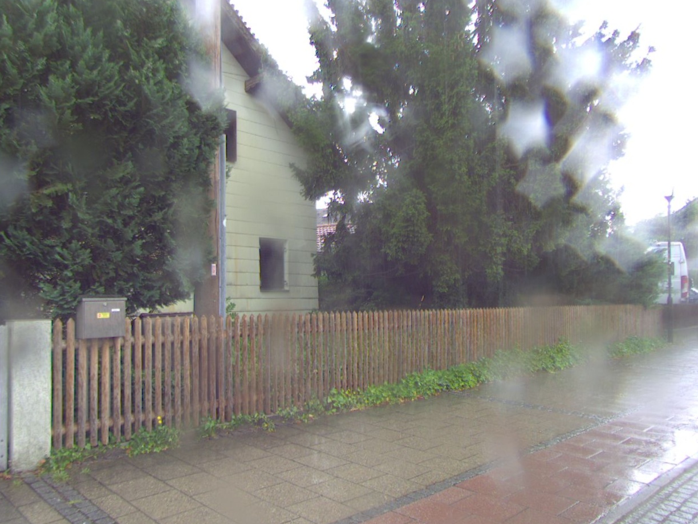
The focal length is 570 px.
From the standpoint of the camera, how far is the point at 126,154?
4425mm

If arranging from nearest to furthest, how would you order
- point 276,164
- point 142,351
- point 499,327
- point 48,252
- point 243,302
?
point 48,252 → point 142,351 → point 499,327 → point 243,302 → point 276,164

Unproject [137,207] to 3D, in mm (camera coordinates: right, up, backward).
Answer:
(-1839, 460, -4749)

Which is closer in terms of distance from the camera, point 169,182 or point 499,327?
point 169,182

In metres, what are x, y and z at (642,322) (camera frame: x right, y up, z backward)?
(6.81, -1.40, -14.31)

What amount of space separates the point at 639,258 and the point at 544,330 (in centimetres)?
502

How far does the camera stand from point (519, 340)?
32.1 feet

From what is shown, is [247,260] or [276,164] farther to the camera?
[276,164]

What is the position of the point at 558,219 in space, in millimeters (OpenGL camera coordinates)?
(3585, 698, -10491)

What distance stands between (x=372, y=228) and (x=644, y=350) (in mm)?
7239

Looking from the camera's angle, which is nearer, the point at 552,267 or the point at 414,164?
the point at 414,164

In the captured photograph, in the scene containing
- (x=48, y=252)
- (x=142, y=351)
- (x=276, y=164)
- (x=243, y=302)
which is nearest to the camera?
(x=48, y=252)

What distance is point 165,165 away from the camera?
4.71 metres

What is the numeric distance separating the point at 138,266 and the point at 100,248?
40.4 inches

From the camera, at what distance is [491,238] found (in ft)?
31.1

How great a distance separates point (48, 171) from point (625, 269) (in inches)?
537

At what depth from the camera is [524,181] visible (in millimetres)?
10114

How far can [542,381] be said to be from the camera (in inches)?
384

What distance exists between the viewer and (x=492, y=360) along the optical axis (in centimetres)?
903

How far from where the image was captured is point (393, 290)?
1206cm

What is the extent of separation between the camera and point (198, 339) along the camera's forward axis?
16.7 ft

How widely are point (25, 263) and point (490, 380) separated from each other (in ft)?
21.4

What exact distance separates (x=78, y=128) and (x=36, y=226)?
0.82m
